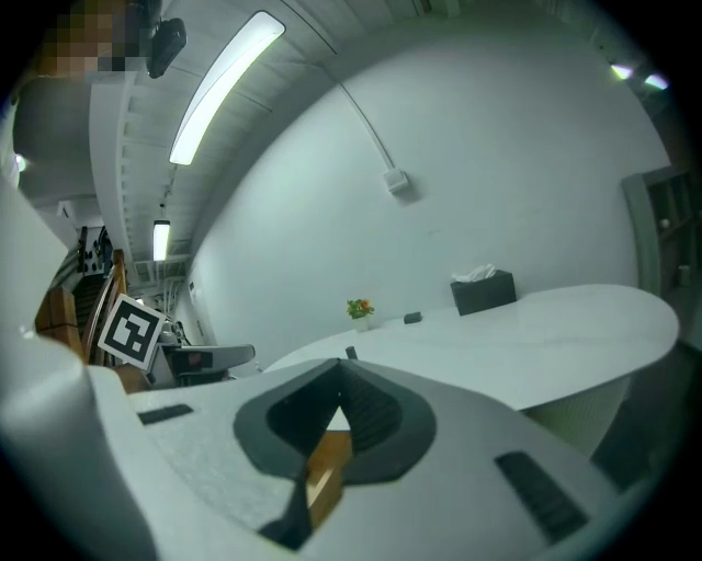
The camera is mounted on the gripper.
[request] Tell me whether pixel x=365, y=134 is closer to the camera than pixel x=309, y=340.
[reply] Yes
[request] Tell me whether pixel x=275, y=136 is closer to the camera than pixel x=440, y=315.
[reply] No
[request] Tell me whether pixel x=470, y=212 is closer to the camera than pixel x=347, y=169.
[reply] Yes
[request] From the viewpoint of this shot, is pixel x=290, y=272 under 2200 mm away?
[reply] Yes
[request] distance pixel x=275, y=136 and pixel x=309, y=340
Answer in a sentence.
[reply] The real-world distance between pixel x=275, y=136 and pixel x=309, y=340 is approximately 1498 mm.
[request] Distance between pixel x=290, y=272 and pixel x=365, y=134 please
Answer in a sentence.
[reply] The distance separating pixel x=290, y=272 and pixel x=365, y=134 is roughly 890 mm.
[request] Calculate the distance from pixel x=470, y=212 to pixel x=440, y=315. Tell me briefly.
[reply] Straight-line distance, pixel x=470, y=212 to pixel x=440, y=315: 416 mm.
